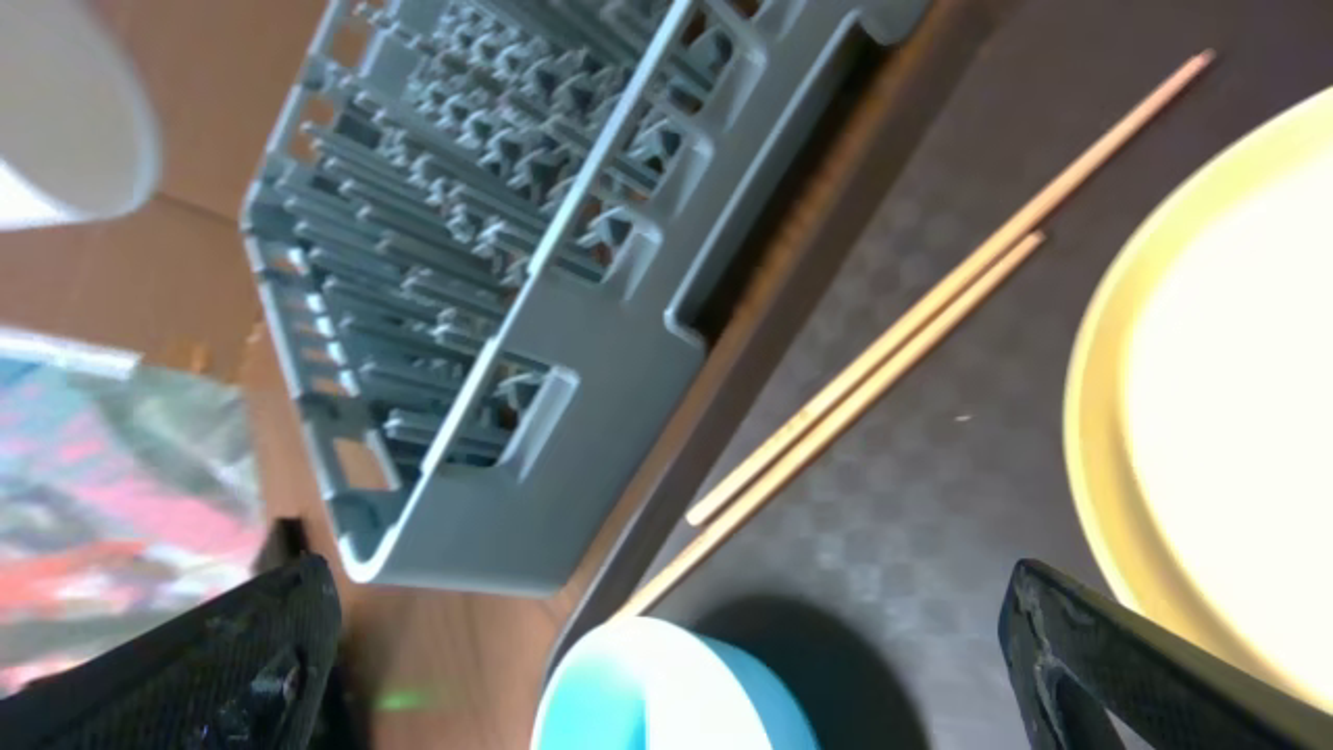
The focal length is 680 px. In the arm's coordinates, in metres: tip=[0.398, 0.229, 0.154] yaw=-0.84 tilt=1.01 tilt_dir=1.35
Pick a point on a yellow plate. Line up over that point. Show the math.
Yellow plate: at (1211, 553)
Spot straight below the gripper: (1016, 612)
Gap right in the image: about 0.051 m
Gap up in the image: about 0.016 m
Image right, in the arm's axes = (cos(yaw), sin(yaw)) = (cos(-0.84), sin(-0.84)) = (0.667, -0.745)
Image up, in the arm's axes = (-sin(yaw), cos(yaw)) = (0.745, 0.667)
Move = gap right * image right + gap up * image up = 0.051 * (0.667, -0.745) + 0.016 * (0.745, 0.667) = (0.046, -0.027) m
New position = tip + move = (0.398, 0.229) + (0.046, -0.027) = (0.444, 0.202) m
Length of the move = sqrt(0.046^2 + (-0.027)^2) = 0.053 m
Lined up before the move (within 0.02 m)? 0.053 >= 0.02, so no
